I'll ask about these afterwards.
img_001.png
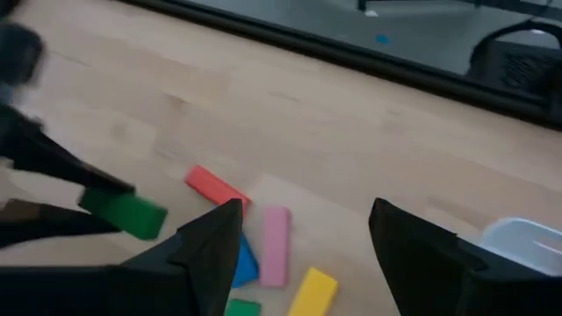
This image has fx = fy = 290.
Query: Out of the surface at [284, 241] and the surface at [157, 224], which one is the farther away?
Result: surface at [284, 241]
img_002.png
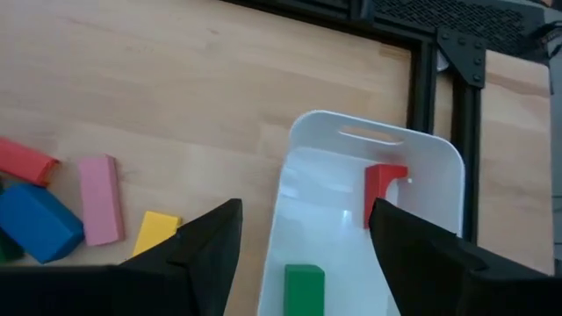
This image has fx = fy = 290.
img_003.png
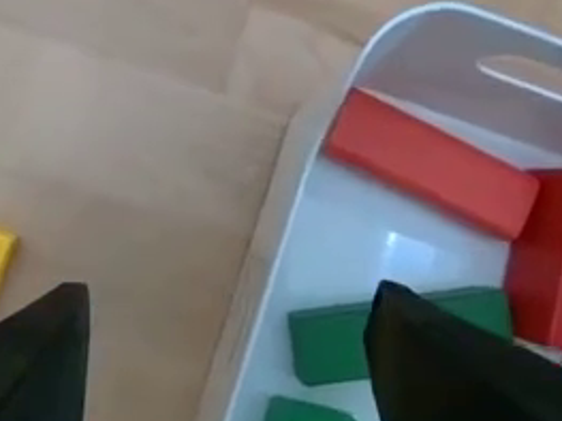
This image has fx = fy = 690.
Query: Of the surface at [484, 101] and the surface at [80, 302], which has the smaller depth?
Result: surface at [80, 302]
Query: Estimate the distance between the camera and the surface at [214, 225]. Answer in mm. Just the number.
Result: 248
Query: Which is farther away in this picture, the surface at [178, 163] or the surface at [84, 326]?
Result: surface at [178, 163]
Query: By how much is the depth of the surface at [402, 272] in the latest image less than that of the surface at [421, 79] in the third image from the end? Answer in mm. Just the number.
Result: 49
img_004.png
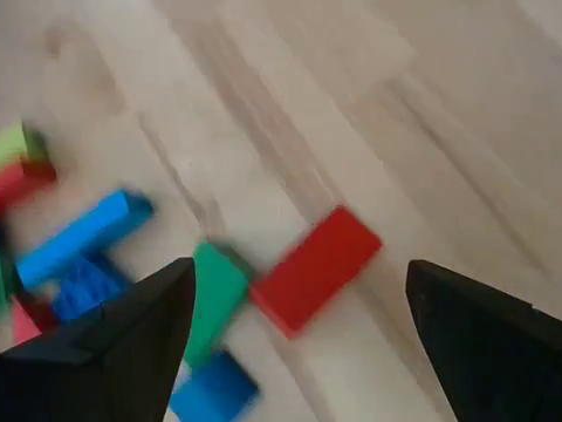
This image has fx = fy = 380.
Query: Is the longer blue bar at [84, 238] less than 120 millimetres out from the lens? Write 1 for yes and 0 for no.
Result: 0
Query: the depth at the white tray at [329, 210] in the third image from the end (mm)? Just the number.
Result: 278
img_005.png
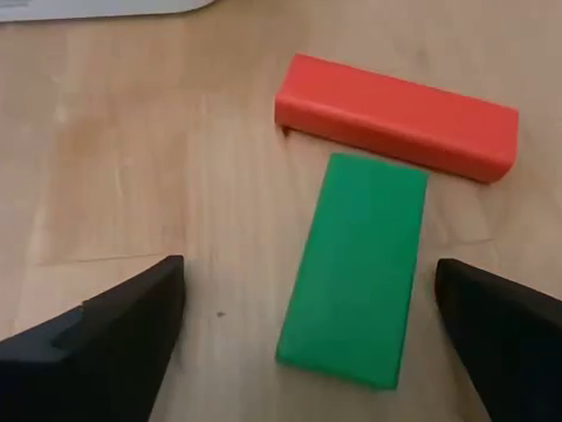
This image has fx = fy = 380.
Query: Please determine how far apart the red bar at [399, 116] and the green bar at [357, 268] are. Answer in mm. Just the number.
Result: 49
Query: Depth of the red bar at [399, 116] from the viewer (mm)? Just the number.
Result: 113
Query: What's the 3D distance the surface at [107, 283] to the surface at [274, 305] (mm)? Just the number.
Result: 46
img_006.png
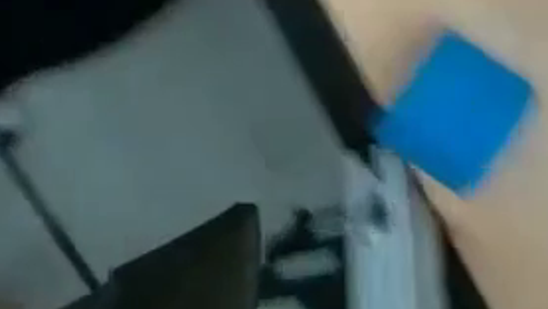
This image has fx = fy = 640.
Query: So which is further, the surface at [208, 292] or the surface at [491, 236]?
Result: surface at [491, 236]
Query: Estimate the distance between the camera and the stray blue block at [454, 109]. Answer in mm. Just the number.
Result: 163
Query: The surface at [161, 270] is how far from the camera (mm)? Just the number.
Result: 80
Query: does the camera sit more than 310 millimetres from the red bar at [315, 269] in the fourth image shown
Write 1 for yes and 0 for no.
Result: 0
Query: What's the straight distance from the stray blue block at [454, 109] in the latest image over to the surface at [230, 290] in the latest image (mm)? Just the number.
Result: 96
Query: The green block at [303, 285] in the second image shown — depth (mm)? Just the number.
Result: 231
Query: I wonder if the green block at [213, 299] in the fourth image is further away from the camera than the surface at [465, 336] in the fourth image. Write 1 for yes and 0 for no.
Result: 1
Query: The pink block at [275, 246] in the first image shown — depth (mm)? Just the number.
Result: 279
